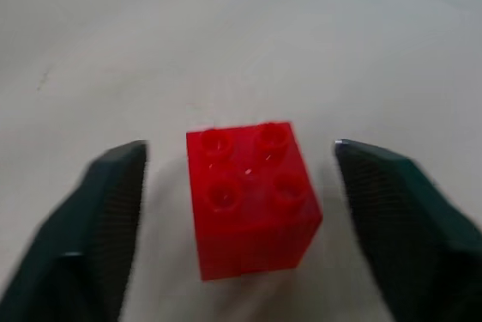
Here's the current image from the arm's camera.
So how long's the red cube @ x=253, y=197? 1.7 inches.
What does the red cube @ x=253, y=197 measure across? 1.2 inches.
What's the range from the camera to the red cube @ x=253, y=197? 3.3 inches.
